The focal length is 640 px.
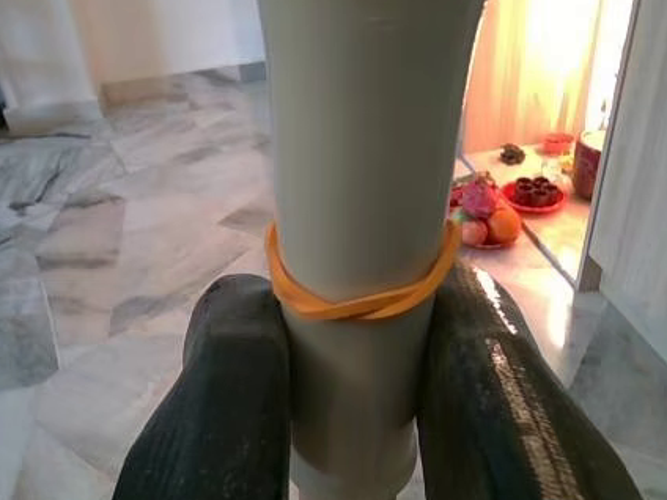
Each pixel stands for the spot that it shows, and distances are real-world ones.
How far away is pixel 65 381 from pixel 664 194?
107.6 centimetres

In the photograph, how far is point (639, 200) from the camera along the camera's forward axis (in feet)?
3.53

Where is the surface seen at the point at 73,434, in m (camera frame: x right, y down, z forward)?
(-0.441, 0.314, 1.062)

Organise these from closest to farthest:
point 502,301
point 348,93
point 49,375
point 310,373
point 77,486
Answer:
point 348,93, point 310,373, point 502,301, point 77,486, point 49,375

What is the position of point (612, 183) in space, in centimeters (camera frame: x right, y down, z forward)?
(48.5, -11.6, 114.3)

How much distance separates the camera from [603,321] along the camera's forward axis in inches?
48.02

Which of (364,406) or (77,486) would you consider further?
(77,486)

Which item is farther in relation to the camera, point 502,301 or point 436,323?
point 502,301

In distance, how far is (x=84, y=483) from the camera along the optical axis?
0.98 metres

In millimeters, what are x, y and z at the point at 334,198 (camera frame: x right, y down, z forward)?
(0, -5, 68)

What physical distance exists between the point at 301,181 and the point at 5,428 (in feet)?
3.96

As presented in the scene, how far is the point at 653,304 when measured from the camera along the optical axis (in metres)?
1.08

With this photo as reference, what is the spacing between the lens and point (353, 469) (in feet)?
0.31

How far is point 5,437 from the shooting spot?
1.07 metres

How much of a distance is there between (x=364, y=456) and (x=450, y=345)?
26 mm

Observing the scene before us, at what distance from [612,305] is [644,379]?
0.19 meters

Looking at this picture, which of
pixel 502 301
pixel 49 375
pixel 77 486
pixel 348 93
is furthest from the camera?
pixel 49 375

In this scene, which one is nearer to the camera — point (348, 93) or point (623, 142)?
point (348, 93)

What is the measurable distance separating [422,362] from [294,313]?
2.0 centimetres

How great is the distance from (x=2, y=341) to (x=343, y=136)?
1408mm

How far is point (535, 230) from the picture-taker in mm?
1468

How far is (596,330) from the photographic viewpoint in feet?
3.94

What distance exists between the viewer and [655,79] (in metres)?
1.00
